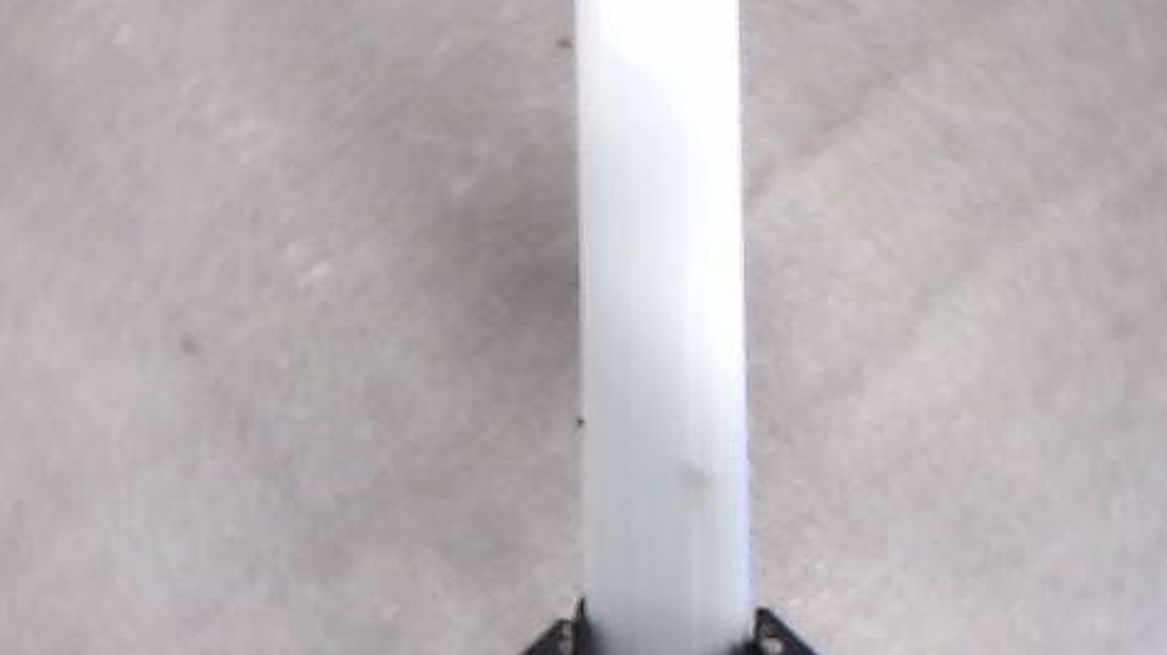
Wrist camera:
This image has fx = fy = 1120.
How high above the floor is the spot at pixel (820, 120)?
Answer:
0.0 centimeters
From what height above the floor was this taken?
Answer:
31.5 centimeters
